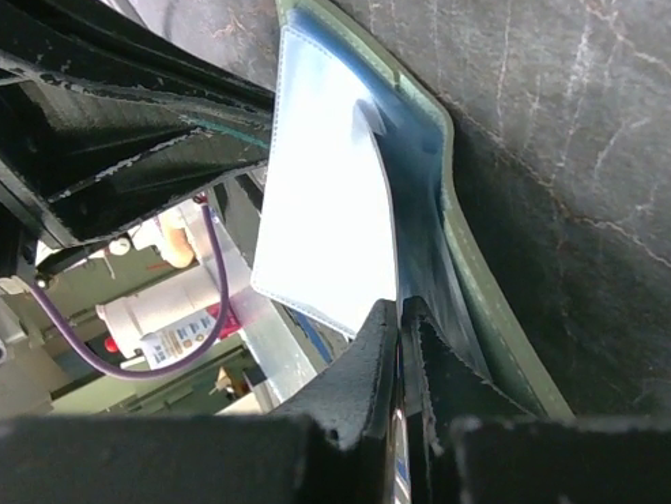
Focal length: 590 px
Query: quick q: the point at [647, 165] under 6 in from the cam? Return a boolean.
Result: true
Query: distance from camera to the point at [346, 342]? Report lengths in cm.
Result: approximately 31.5 cm
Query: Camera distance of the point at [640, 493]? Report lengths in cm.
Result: approximately 3.0 cm
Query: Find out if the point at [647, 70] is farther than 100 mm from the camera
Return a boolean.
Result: false
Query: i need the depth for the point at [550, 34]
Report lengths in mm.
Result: approximately 88 mm
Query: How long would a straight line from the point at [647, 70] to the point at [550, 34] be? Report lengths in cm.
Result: approximately 1.8 cm
